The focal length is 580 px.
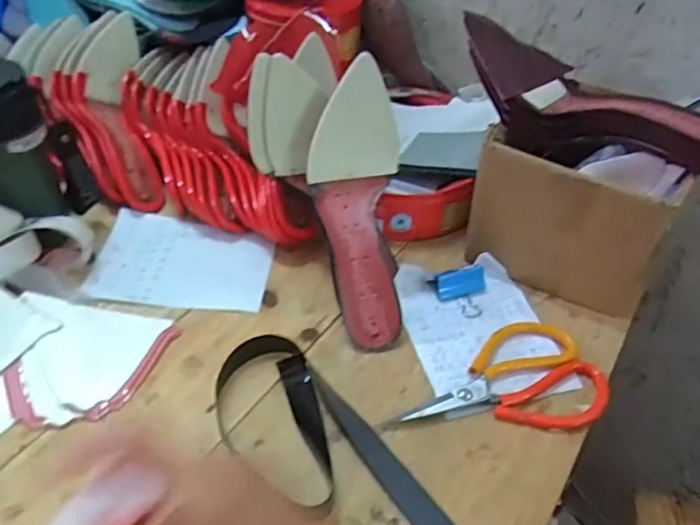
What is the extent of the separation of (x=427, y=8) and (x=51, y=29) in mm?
486

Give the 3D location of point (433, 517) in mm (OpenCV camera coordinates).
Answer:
(60, 185, 423)

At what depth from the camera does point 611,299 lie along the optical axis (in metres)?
0.571

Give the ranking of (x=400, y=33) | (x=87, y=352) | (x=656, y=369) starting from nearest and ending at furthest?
1. (x=87, y=352)
2. (x=400, y=33)
3. (x=656, y=369)

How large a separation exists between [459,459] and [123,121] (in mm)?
537

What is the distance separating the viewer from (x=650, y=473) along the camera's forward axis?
0.907 m

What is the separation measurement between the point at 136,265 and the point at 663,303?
0.686 metres

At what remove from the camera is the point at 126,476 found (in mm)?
245

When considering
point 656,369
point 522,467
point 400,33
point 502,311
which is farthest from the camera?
point 656,369

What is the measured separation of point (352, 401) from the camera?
0.493m

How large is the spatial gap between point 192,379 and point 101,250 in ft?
0.667

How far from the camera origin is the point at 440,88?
0.795m

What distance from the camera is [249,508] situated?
242 millimetres

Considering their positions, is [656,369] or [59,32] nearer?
[59,32]

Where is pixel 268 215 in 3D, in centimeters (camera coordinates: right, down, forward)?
(-8.5, -5.0, 61.0)

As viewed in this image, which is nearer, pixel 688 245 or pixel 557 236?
pixel 557 236

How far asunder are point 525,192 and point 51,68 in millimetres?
572

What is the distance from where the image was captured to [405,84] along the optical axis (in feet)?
2.672

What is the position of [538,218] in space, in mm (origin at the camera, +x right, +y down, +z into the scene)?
(181, -43, 560)

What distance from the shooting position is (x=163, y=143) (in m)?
0.694

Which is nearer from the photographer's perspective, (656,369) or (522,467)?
(522,467)

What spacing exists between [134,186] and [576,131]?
1.549ft

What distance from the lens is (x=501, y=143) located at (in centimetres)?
55.3
